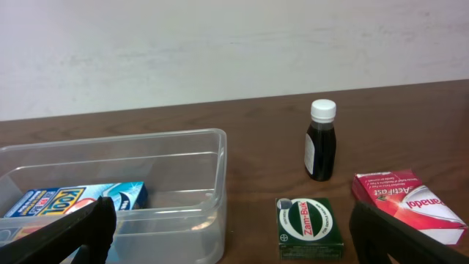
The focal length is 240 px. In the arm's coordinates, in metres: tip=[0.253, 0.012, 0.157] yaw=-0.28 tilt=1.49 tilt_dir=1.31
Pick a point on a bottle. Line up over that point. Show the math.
Bottle: pixel (319, 145)
Where the gripper would land: below the picture
Error right in the picture ≈ 0.096 m
Error up in the picture ≈ 0.197 m
Picture right, in the arm's axes = (cos(yaw), sin(yaw)) = (cos(-0.28), sin(-0.28)) = (0.961, -0.276)
Picture up, in the arm's axes = (-sin(yaw), cos(yaw)) = (0.276, 0.961)
Move = error right × picture right + error up × picture up = 0.096 × (0.961, -0.276) + 0.197 × (0.276, 0.961) = (0.147, 0.163) m
New position = tip + move = (0.253, 0.012) + (0.147, 0.163) = (0.400, 0.175) m
Distance to move = √(0.147² + 0.163²) = 0.219 m
Lined up already (within 0.02 m)? 0.219 ≥ 0.02, so no
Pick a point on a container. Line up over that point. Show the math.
Container: pixel (168, 233)
Where the gripper would land: below the picture
Error right in the picture ≈ -0.071 m
Error up in the picture ≈ 0.068 m
Picture right, in the arm's axes = (cos(yaw), sin(yaw)) = (cos(-0.28), sin(-0.28)) = (0.961, -0.276)
Picture up, in the arm's axes = (-sin(yaw), cos(yaw)) = (0.276, 0.961)
Move = error right × picture right + error up × picture up = -0.071 × (0.961, -0.276) + 0.068 × (0.276, 0.961) = (-0.049, 0.085) m
New position = tip + move = (0.253, 0.012) + (-0.049, 0.085) = (0.204, 0.097) m
Distance to move = √((-0.049)² + 0.085²) = 0.098 m
Lined up already (within 0.02 m)? 0.098 ≥ 0.02, so no
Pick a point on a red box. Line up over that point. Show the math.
Red box: pixel (393, 190)
Where the gripper would land: below the picture
Error right in the picture ≈ 0.160 m
Error up in the picture ≈ 0.137 m
Picture right, in the arm's axes = (cos(yaw), sin(yaw)) = (cos(-0.28), sin(-0.28)) = (0.961, -0.276)
Picture up, in the arm's axes = (-sin(yaw), cos(yaw)) = (0.276, 0.961)
Move = error right × picture right + error up × picture up = 0.160 × (0.961, -0.276) + 0.137 × (0.276, 0.961) = (0.192, 0.087) m
New position = tip + move = (0.253, 0.012) + (0.192, 0.087) = (0.445, 0.099) m
Distance to move = √(0.192² + 0.087²) = 0.211 m
Lined up already (within 0.02 m)? 0.211 ≥ 0.02, so no
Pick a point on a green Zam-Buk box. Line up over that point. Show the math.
Green Zam-Buk box: pixel (310, 238)
Where the gripper would land: below the picture
Error right in the picture ≈ 0.055 m
Error up in the picture ≈ 0.090 m
Picture right, in the arm's axes = (cos(yaw), sin(yaw)) = (cos(-0.28), sin(-0.28)) = (0.961, -0.276)
Picture up, in the arm's axes = (-sin(yaw), cos(yaw)) = (0.276, 0.961)
Move = error right × picture right + error up × picture up = 0.055 × (0.961, -0.276) + 0.090 × (0.276, 0.961) = (0.078, 0.071) m
New position = tip + move = (0.253, 0.012) + (0.078, 0.071) = (0.331, 0.083) m
Distance to move = √(0.078² + 0.071²) = 0.105 m
Lined up already (within 0.02 m)? 0.105 ≥ 0.02, so no
